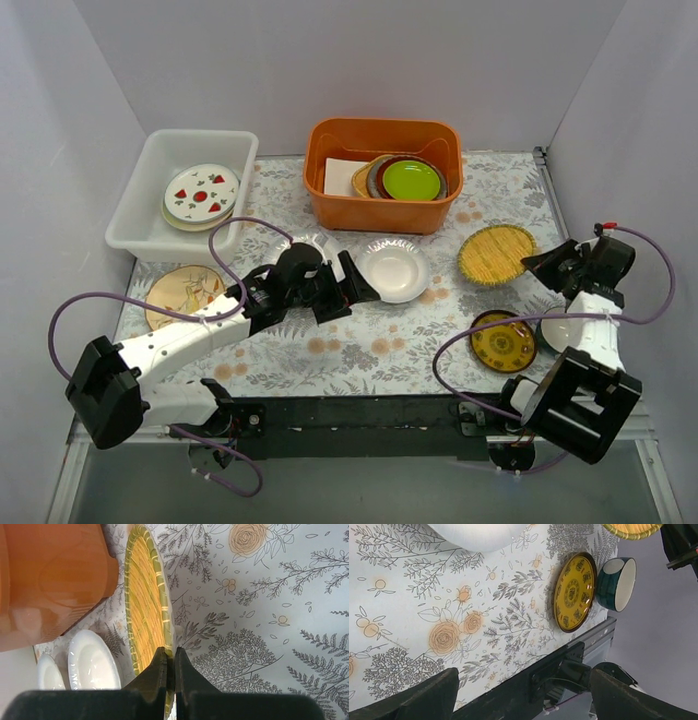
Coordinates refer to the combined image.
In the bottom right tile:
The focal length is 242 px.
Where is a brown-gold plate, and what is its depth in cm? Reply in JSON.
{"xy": [574, 591], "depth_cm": 46.8}
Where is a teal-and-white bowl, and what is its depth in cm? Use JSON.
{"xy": [618, 582], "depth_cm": 47.4}
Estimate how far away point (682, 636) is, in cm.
59.6
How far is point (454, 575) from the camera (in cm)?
26.3
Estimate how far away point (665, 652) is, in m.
0.638
